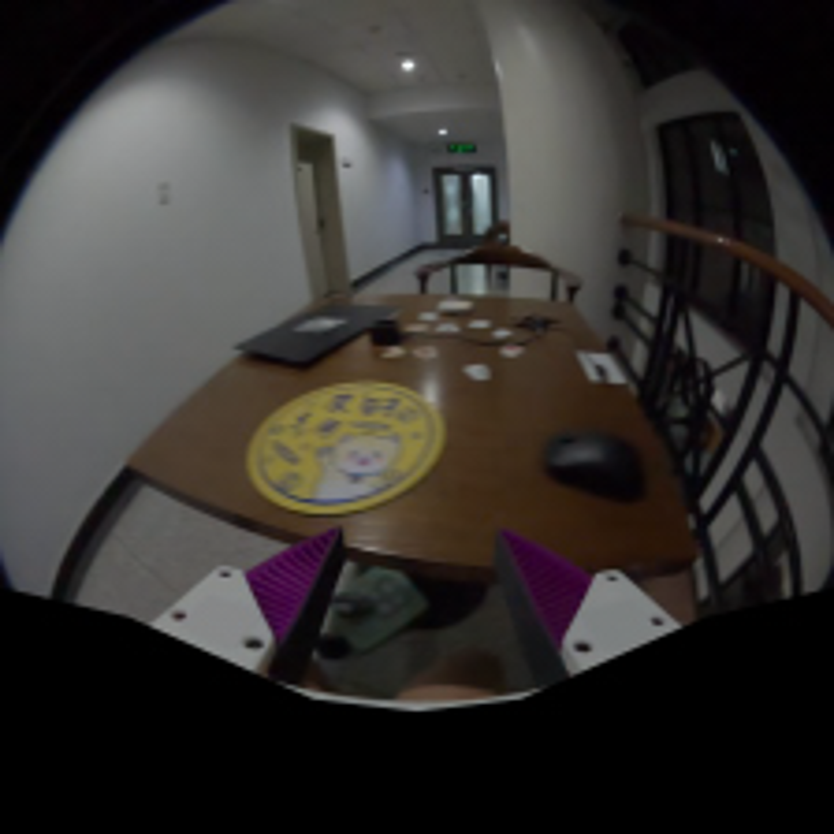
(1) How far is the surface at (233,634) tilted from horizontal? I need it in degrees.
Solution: 30°
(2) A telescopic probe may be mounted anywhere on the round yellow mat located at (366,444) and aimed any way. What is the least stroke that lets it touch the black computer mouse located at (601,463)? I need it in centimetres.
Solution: 10.4 centimetres
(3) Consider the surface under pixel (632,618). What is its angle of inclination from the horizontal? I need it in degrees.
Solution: 30°
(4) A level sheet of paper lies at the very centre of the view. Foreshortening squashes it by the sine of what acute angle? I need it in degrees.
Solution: 35°
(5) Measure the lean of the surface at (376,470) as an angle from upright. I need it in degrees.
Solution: 90°
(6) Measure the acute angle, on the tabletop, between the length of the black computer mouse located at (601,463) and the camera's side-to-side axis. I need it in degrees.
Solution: 24°
